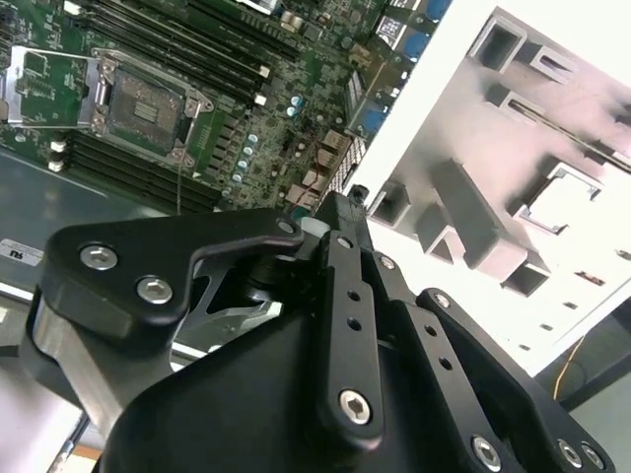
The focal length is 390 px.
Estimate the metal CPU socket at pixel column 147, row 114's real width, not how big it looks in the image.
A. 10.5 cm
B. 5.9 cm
B

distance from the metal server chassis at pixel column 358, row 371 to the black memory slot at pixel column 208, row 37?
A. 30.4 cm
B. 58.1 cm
A

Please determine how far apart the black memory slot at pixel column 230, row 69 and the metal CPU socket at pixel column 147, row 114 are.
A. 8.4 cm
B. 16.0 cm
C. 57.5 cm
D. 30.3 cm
A

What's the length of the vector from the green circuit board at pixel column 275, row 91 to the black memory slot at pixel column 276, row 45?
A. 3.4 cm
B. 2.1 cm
A

